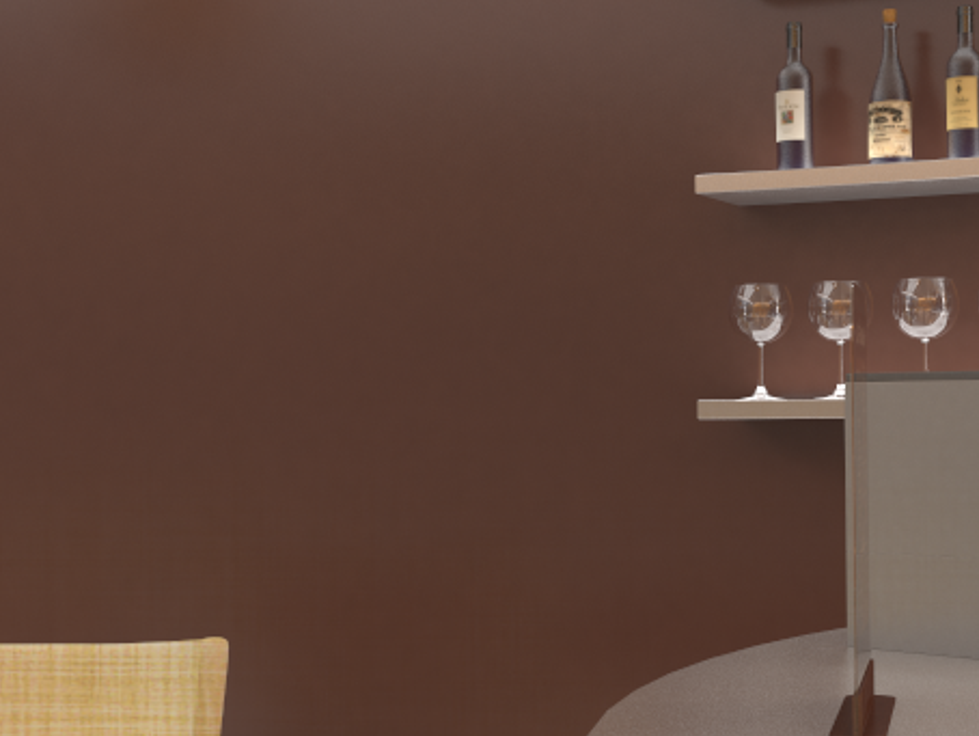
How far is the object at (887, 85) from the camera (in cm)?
356.9
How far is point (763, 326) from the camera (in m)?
3.60
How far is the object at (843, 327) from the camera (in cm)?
359.5
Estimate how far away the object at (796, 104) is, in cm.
363.3
